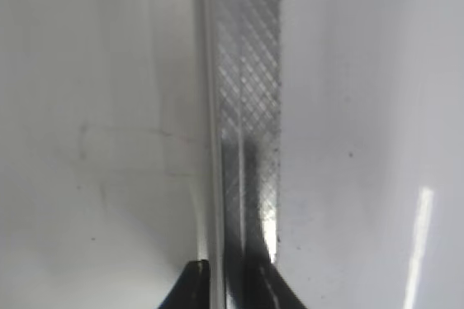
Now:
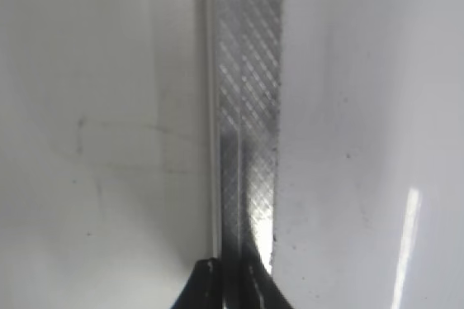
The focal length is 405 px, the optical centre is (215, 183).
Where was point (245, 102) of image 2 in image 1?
[245, 103]
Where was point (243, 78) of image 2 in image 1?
[243, 79]
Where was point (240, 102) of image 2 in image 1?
[240, 103]
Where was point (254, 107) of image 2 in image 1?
[255, 108]
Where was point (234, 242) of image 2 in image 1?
[237, 244]
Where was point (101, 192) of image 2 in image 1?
[106, 197]
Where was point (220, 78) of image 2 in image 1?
[221, 80]
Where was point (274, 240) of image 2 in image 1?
[278, 240]
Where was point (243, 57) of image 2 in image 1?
[243, 58]
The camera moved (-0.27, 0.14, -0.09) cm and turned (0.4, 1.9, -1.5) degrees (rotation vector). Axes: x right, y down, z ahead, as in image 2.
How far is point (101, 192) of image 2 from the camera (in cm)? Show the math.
Match in image 1: (106, 197)
Lens distortion: small
Without the rotation = (106, 197) rotated by (-0.4, -1.9, 1.5) degrees = (91, 197)
Shift in x = 91 - 101 = -10 px
Pixels from centre = 91 - 215 = -124 px
Depth = (focal length * move right - pixels from centre * move ahead) / shift = (405 * (-0.27) - (-124) * (-0.09)) / (-10) = (-109.35 - 11.16) / (-10) = -120.51 / (-10) = 12.1 cm
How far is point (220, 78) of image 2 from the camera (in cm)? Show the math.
Match in image 1: (221, 80)
Lens distortion: small
Without the rotation = (221, 80) rotated by (-0.4, -1.9, 1.5) degrees = (210, 83)
Shift in x = 210 - 220 = -10 px
Pixels from centre = 210 - 215 = -5 px
Depth = (focal length * move right - pixels from centre * move ahead) / shift = (405 * (-0.27) - (-5) * (-0.09)) / (-10) = (-109.35 - 0.45) / (-10) = -109.8 / (-10) = 11.0 cm
